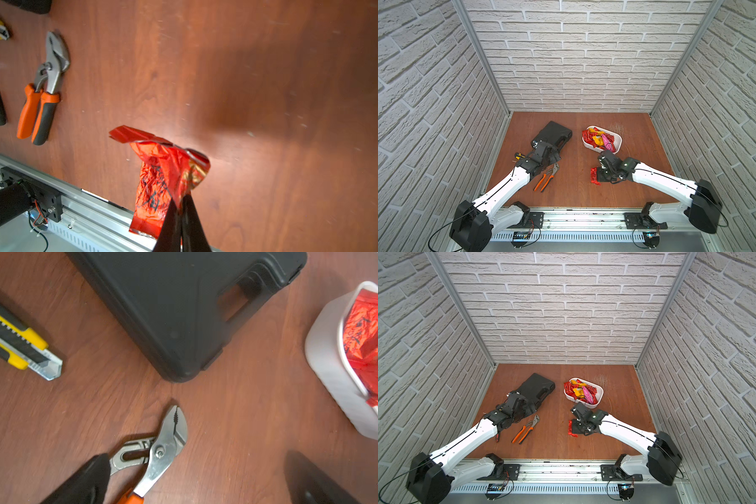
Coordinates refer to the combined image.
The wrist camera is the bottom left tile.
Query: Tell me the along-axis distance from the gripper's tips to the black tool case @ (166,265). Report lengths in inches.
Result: Depth-wise, along the approach, the black tool case @ (166,265) lies in front of the fingers by 4.6 inches.
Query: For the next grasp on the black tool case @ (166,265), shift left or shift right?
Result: To bring the tool in line with the black tool case @ (166,265), nudge it left.
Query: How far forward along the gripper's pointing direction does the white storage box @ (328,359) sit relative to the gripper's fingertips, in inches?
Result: In the gripper's forward direction, the gap from the tips to the white storage box @ (328,359) measures 6.9 inches.
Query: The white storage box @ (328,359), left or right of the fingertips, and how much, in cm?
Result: Measured left/right from the fingertips, the white storage box @ (328,359) sits 18.6 centimetres to the right.
